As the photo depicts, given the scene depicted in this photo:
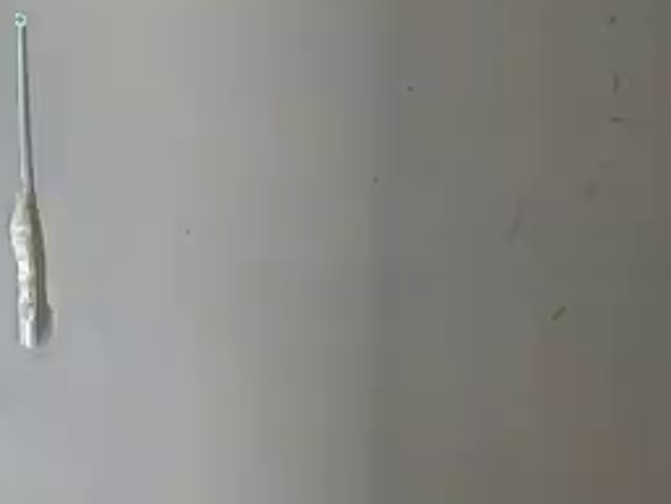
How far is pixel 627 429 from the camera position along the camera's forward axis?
581mm

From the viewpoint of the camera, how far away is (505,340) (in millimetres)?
591

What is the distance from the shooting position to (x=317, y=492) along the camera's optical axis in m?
0.618

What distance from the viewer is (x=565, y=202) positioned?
0.579 meters

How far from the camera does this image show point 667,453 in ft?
1.896

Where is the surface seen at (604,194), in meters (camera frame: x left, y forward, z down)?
(-0.157, 0.574, -0.033)

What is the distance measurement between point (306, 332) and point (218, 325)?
54 millimetres

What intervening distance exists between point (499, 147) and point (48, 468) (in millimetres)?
339

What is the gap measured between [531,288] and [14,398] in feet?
1.056

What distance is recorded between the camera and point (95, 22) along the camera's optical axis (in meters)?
0.621

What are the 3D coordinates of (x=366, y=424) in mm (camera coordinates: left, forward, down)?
(-20, 609, 104)

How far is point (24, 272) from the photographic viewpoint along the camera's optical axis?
0.640 meters

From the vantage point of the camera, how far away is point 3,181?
638mm

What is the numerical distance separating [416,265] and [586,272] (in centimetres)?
10.0

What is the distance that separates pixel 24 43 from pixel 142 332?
0.182m

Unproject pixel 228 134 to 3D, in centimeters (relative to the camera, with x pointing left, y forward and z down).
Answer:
(6.0, 61.2, -6.8)

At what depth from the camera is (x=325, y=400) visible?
0.613 meters

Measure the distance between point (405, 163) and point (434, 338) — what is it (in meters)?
0.104
